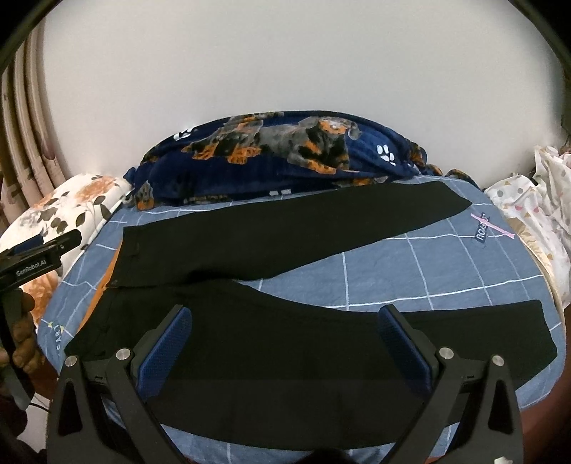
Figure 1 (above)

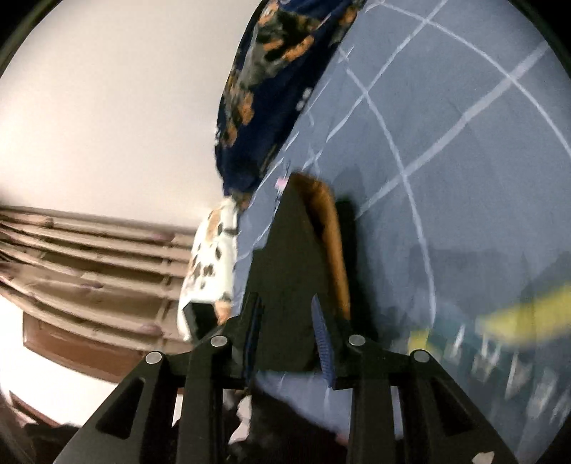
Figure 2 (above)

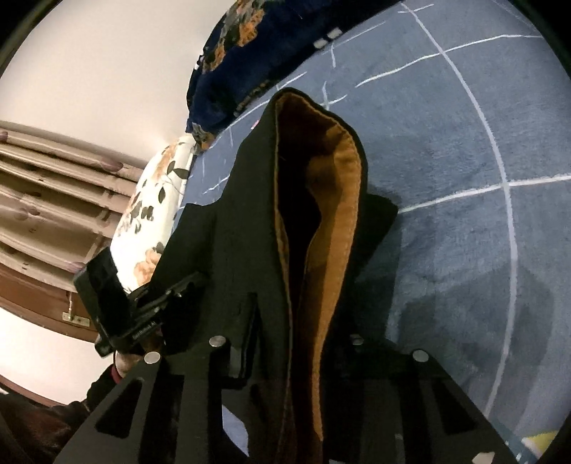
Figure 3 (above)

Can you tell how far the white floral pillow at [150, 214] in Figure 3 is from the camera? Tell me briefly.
Estimated at 0.62m.

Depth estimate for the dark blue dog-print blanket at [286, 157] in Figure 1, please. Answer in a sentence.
The depth is 0.44m.

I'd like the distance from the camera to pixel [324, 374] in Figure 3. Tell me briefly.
Estimated at 0.07m.

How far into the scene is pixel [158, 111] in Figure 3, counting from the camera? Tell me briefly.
0.59m, roughly.

